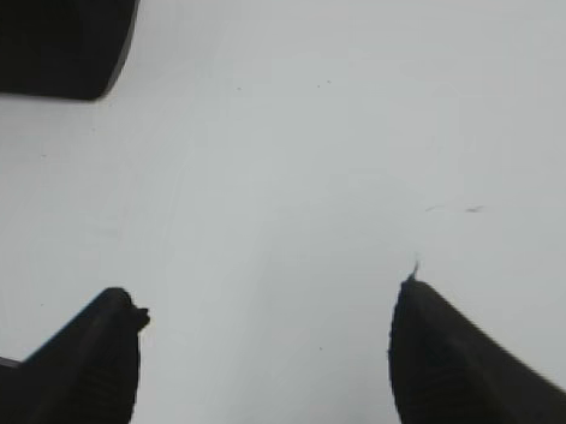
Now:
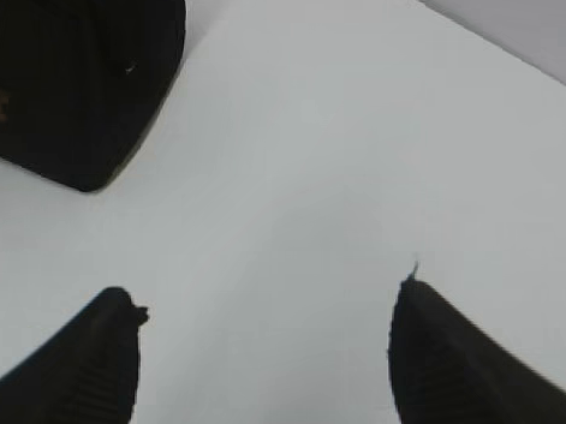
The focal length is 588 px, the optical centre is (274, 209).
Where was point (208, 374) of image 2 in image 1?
[259, 218]
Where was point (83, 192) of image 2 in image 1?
[82, 101]
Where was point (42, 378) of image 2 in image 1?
on the gripper
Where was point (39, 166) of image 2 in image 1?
[35, 85]
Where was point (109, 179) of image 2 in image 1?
[107, 85]
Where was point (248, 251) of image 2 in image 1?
[261, 111]
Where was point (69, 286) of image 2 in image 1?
[97, 179]
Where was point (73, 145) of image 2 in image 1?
[63, 48]
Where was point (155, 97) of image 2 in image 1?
[129, 3]
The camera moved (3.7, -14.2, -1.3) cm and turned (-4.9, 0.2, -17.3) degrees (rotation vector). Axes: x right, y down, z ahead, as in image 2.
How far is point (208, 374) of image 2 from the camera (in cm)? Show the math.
In image 1: (259, 218)
Lens distortion: small
Corrected for the turn = (259, 218) rotated by (4.9, -0.2, 17.3) degrees = (262, 163)
Shift in y = 163 − 374 = -211 px
Pixels from centre = 163 − 209 = -46 px
Depth = (focal length × move down − pixels from centre × move ahead) / shift = (588 × (-14.2) − (-46) × (-1.3)) / (-211) = (-8349.6 − 59.8) / (-211) = -8409.4 / (-211) = 39.9 cm
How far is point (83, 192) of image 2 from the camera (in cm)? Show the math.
In image 1: (82, 101)
Lens distortion: small
Corrected for the turn = (82, 101) rotated by (4.9, -0.2, 17.3) degrees = (125, -6)
Shift in y = -6 − 192 = -198 px
Pixels from centre = -6 − 209 = -215 px
Depth = (focal length × move down − pixels from centre × move ahead) / shift = (588 × (-14.2) − (-215) × (-1.3)) / (-198) = (-8349.6 − 279.5) / (-198) = -8629.1 / (-198) = 43.6 cm
